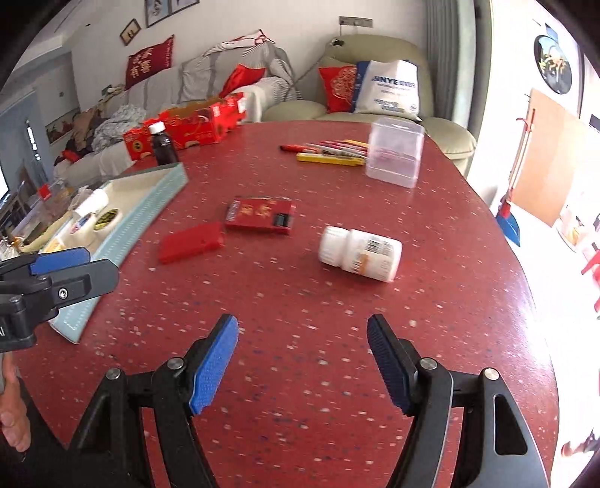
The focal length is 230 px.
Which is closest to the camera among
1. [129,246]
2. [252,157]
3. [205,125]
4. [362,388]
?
[362,388]

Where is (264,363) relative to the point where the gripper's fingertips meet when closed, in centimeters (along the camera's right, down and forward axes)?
(-2.5, 3.1, 0.6)

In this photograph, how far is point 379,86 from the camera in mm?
792

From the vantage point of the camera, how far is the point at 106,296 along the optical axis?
0.173m

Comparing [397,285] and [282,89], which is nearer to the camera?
[397,285]

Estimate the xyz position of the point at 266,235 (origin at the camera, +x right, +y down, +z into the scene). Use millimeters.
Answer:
(-34, -21, 220)

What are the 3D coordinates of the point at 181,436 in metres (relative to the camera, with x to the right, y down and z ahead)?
(-0.031, 0.046, 0.040)

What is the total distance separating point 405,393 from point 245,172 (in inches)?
13.10

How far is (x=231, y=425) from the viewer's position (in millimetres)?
106

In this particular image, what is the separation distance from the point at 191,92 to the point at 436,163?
1845 millimetres

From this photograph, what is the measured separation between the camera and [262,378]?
5.05 inches

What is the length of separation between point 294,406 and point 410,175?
0.282 metres

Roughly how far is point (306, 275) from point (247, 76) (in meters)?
1.308

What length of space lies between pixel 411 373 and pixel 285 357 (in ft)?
0.295

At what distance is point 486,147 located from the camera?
2.941 feet

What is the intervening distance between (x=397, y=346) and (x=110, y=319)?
0.758ft

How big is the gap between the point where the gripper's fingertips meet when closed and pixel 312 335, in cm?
2.5

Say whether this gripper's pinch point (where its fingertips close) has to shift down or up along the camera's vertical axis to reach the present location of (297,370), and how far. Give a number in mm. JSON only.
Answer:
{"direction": "down", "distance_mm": 34}

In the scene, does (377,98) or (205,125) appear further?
(377,98)

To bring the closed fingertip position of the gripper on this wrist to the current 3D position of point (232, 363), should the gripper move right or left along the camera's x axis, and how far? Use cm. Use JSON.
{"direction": "left", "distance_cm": 4.7}

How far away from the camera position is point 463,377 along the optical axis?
0.206 ft

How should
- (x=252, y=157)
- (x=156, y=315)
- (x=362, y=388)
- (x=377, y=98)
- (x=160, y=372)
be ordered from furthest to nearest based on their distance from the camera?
(x=377, y=98), (x=252, y=157), (x=156, y=315), (x=362, y=388), (x=160, y=372)

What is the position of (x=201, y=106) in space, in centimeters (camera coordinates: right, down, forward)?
(-31.7, -47.4, 56.3)

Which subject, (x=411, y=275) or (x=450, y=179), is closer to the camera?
(x=411, y=275)

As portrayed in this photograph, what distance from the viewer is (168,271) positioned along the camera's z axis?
0.636ft

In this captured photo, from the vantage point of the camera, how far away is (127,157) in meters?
1.164

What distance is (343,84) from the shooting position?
1012mm
